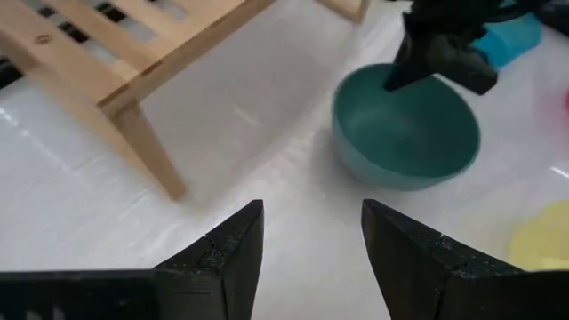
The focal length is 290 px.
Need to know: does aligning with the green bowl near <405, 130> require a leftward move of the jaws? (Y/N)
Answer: N
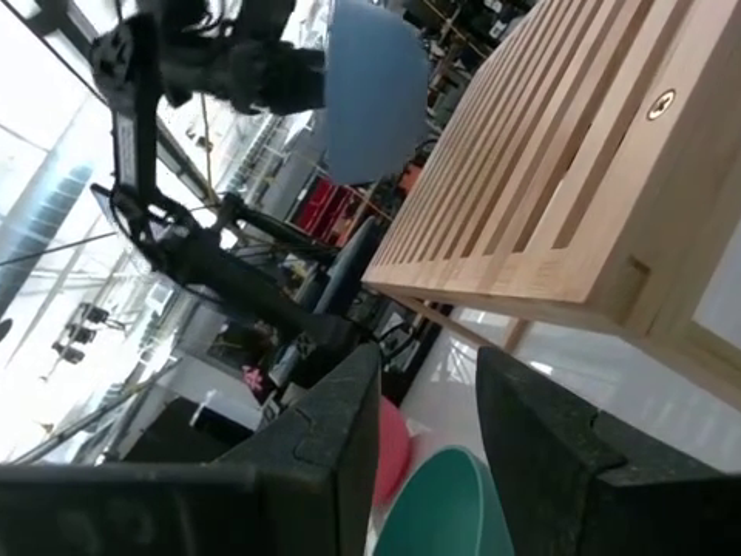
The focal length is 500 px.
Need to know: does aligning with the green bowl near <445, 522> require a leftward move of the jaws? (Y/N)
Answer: N
